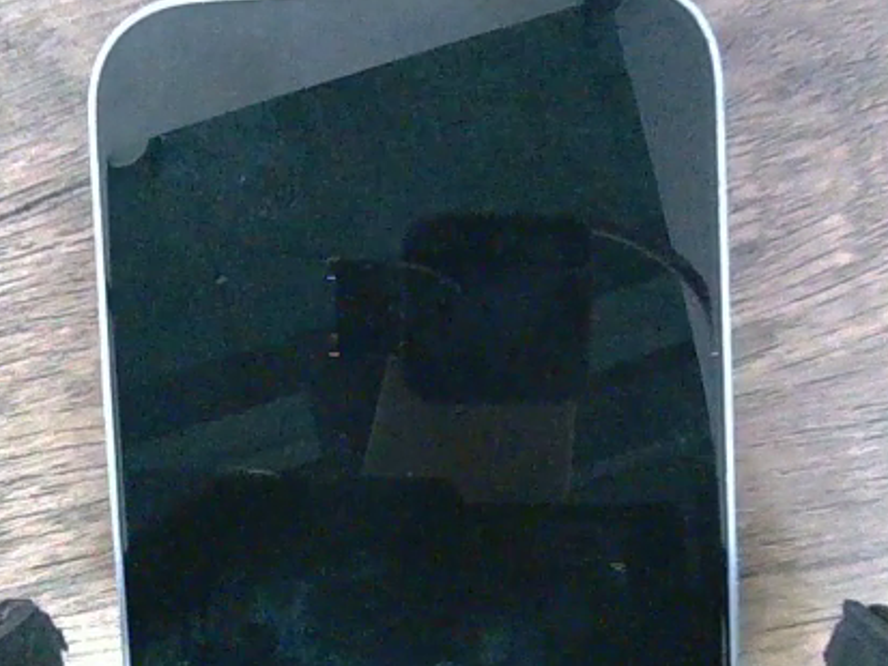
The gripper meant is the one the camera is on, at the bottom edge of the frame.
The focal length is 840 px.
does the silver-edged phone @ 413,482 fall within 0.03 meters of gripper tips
yes
